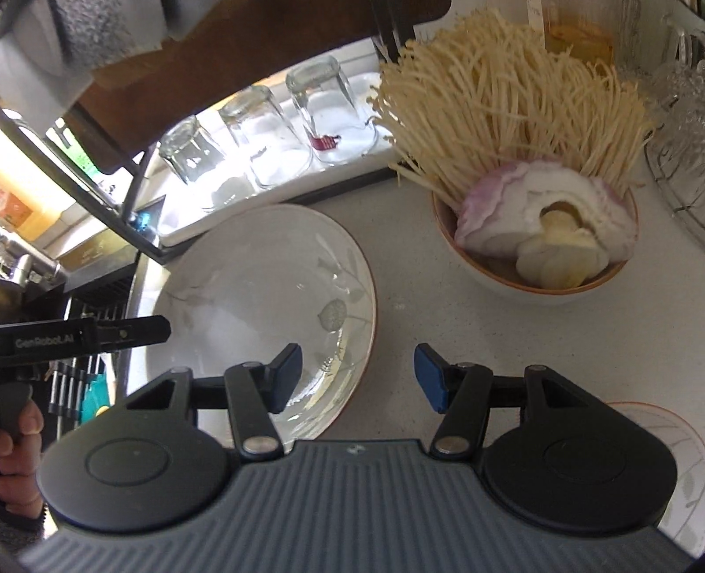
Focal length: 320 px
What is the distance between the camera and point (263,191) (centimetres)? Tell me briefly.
Point (263,191) appears at a camera distance of 27 centimetres.
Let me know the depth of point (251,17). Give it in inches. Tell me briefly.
From the lens, point (251,17) is about 8 inches away.
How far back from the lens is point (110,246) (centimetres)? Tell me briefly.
Along the camera's viewing axis, point (110,246) is 38 centimetres out.
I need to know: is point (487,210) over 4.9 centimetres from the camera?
yep
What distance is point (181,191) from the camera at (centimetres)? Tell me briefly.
Point (181,191) appears at a camera distance of 32 centimetres.
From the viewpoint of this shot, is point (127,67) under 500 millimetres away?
yep
